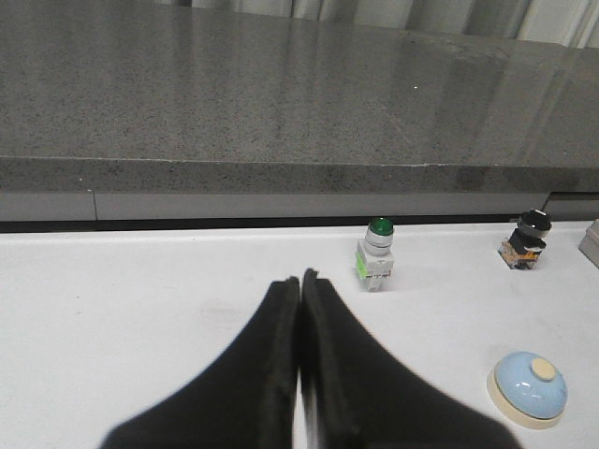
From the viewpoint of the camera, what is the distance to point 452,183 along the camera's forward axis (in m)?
0.568

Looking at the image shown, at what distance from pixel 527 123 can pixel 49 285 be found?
0.664 metres

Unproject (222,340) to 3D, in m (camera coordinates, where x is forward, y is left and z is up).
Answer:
(0.420, 0.071, -0.124)

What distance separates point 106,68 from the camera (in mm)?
646

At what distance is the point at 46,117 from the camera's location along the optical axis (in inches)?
20.04

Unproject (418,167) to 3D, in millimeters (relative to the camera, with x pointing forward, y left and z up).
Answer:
(544, -140, 42)

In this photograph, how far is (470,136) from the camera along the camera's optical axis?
0.631 metres

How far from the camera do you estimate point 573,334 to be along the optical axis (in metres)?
0.487

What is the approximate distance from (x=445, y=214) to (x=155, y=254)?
0.371 m

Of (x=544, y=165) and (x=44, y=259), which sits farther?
(x=544, y=165)

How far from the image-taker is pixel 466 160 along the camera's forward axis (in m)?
0.568

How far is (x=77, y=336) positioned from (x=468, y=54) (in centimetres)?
90.4

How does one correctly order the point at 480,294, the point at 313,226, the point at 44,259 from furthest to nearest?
the point at 313,226 > the point at 480,294 > the point at 44,259

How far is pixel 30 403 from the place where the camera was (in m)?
0.348

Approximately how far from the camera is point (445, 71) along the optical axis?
0.857m

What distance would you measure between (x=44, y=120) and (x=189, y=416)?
530mm

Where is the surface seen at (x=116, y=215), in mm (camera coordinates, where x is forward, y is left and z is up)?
(512, 204, -13)

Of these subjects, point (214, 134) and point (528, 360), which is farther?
point (214, 134)

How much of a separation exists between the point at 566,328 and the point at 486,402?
0.507 ft

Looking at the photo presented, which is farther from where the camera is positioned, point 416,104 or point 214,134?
point 416,104

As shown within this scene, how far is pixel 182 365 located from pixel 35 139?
27.3 centimetres

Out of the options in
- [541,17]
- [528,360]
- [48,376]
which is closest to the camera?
[48,376]

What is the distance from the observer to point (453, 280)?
1.741 feet
